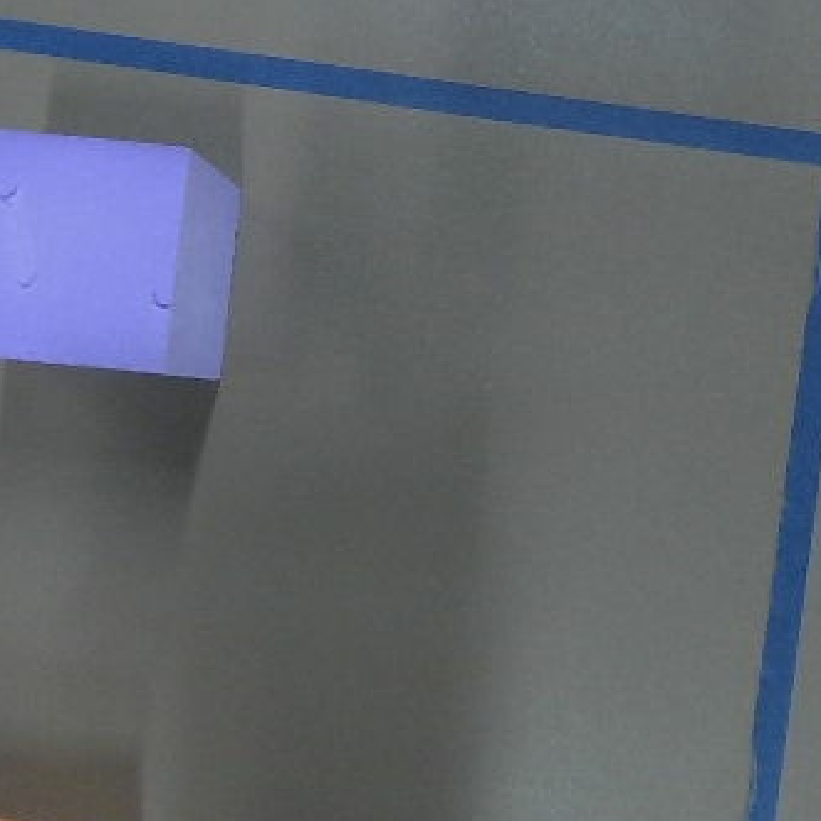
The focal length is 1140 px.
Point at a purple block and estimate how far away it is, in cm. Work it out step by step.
Pixel: (92, 243)
Edges: (79, 363), (101, 139)
Span in pixels = sqrt((101 - 79)^2 + (363 - 139)^2) = 225 px
Real span: about 5.9 cm
Depth = focal length * real span / span in pixels = 1140 * 5.9 / 225 = 29.9 cm
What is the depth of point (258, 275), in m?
0.358
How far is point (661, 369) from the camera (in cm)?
34.9
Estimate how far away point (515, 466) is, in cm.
34.8
